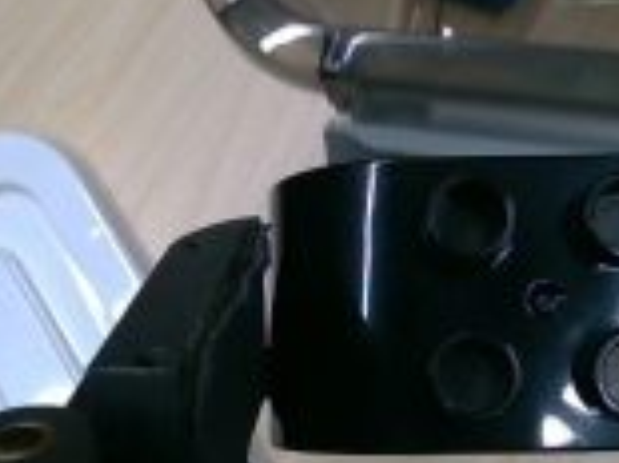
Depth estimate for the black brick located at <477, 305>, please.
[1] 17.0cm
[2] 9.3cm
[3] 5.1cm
[2]

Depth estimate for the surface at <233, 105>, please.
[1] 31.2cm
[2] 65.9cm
[1]

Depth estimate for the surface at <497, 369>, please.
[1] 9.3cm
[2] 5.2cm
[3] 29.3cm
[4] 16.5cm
[1]

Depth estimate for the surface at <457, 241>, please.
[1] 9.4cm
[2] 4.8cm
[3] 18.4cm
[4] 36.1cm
[1]

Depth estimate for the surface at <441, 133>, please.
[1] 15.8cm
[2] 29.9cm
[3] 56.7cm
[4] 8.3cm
[1]

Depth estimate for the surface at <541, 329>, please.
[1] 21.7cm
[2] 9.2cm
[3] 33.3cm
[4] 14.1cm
[2]

